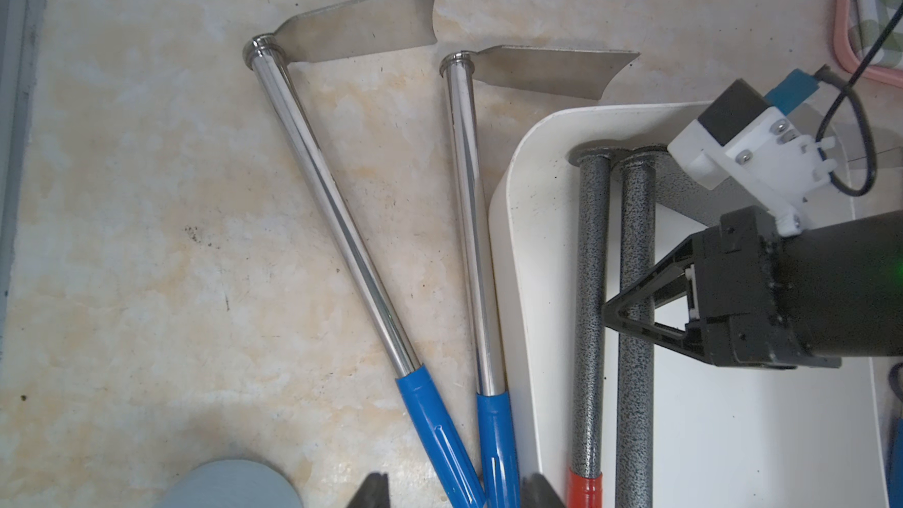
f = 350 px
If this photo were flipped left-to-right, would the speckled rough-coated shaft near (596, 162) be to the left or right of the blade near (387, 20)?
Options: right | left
left
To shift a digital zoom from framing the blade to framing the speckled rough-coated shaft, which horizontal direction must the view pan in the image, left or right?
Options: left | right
right
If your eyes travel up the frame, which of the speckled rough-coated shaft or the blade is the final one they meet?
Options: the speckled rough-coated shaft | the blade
the blade
